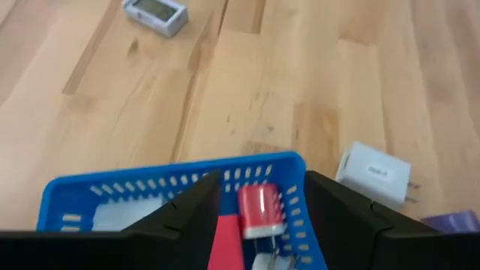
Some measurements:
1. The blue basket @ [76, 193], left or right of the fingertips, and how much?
110 millimeters left
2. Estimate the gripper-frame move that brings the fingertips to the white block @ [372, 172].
89 millimeters right, 33 millimeters down, 67 millimeters forward
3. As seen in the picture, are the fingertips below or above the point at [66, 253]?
Above
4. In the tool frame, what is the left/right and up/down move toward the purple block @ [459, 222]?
142 millimeters right, 59 millimeters down
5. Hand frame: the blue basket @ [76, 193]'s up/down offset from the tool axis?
26 millimeters down
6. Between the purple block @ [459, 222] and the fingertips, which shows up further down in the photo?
The purple block @ [459, 222]
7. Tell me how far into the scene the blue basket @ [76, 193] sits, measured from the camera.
Approximately 145 millimeters
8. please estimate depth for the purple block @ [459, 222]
Approximately 169 millimeters
